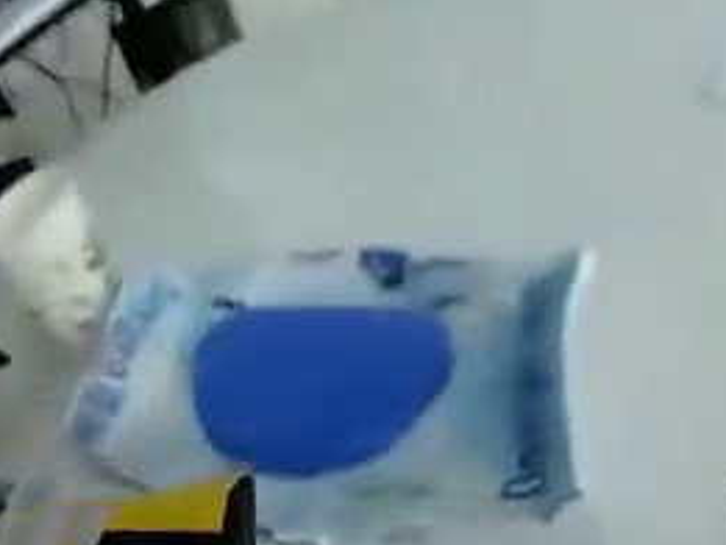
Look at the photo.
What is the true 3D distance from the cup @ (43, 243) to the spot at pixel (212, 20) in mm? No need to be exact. Around 1796 mm
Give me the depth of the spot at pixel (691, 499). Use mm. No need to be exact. Around 147 mm
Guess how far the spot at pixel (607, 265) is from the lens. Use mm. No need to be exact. Around 223 mm
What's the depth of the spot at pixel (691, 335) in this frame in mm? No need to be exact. Around 186 mm
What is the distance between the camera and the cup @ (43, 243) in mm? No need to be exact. Around 244 mm
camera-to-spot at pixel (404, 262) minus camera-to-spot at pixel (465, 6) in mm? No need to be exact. Around -222 mm
